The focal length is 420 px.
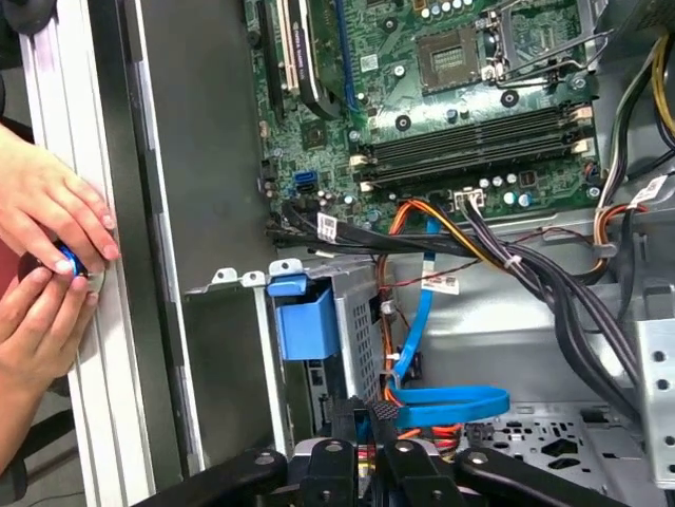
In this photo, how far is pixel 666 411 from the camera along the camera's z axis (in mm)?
146

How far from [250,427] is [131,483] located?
0.863 ft

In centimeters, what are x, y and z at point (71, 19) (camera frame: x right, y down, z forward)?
(-28.1, -25.4, 44.1)

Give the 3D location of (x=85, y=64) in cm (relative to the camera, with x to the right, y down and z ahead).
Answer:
(-26.4, -20.5, 43.9)

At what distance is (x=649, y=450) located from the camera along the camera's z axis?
15.0cm

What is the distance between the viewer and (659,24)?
0.24m

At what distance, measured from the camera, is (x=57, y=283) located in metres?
0.39

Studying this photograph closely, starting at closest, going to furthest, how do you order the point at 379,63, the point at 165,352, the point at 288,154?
1. the point at 165,352
2. the point at 379,63
3. the point at 288,154

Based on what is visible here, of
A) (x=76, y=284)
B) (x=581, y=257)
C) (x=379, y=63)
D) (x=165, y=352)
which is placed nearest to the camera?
(x=165, y=352)

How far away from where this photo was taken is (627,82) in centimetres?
27.2

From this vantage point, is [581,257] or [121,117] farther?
[581,257]

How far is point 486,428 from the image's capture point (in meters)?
0.29

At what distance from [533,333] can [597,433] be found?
0.07 meters

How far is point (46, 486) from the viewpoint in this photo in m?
1.23

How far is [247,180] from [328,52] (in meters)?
0.11

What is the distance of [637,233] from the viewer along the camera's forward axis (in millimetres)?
217

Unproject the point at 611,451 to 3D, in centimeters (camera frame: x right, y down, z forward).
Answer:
(16.1, 11.3, 24.2)

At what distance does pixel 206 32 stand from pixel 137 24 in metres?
0.09

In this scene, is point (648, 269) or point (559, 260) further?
point (559, 260)

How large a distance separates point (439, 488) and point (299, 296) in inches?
4.76

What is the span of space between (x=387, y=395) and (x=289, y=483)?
15.2 centimetres

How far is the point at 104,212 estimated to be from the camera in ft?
1.40

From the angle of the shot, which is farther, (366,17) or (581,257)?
(366,17)
